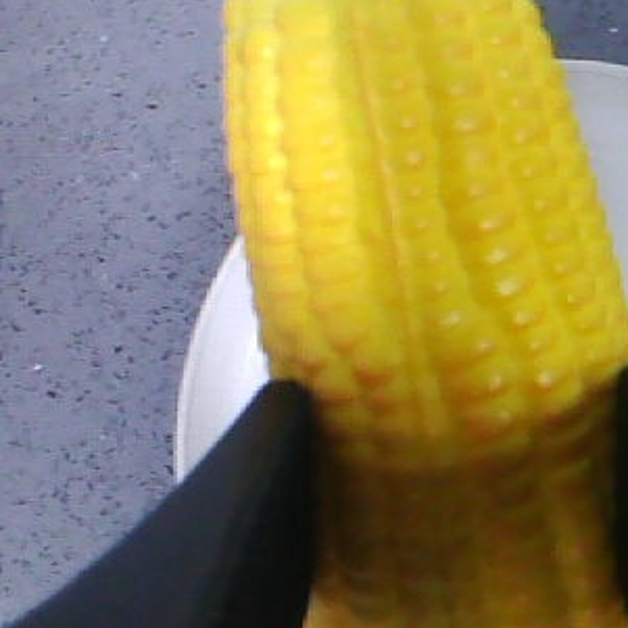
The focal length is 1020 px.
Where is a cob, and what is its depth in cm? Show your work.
Location: (412, 228)
Opposite edges: (250, 261), (602, 204)
Size in pixels = sqrt((602 - 250)**2 + (261 - 204)**2) = 357 px
Real size ~ 4.1 cm
Depth = focal length * real size / size in pixels = 1020 * 4.1 / 357 = 11.7 cm
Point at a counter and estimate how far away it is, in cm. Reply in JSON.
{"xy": [26, 40], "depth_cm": 36.0}
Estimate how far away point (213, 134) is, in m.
0.333
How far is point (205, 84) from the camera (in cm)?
33.5
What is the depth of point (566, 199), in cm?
11.5
